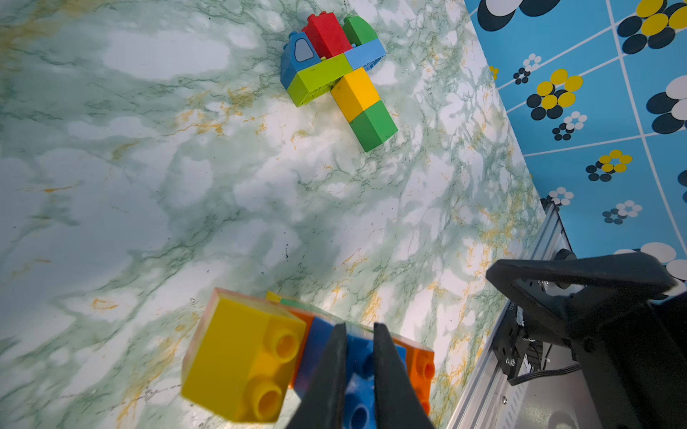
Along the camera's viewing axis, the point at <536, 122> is 21 in out.
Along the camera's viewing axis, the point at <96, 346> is 6 in out.
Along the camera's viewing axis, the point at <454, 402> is 12 in out.
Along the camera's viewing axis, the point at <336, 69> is 10 in out.
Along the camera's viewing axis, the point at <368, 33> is 11 in out.
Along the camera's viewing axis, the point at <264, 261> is 8 in out.
